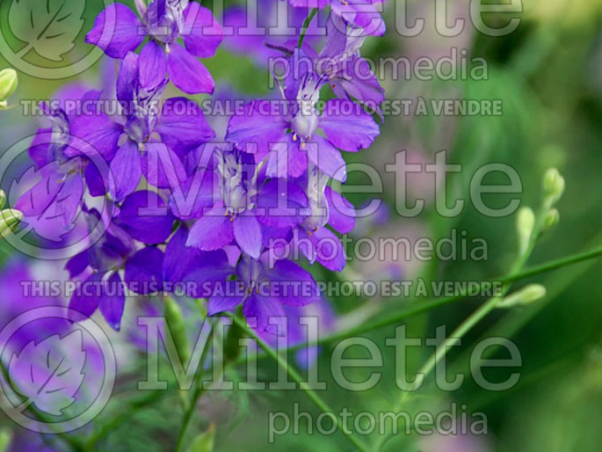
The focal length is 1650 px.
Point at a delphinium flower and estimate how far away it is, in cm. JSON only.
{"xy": [236, 171], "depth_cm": 39.4}
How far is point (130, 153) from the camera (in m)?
0.392
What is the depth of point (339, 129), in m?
0.401
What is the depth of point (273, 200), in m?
0.392
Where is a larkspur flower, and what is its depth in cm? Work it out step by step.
Location: (163, 36)
Edge pixels: (99, 13), (213, 53)
Size in the image = √((213 − 99)² + (53 − 13)²) = 121 px
Physical size ≈ 2.9 cm
Depth = focal length × physical size ÷ size in the image = 1650 × 2.9 ÷ 121 = 39.5 cm
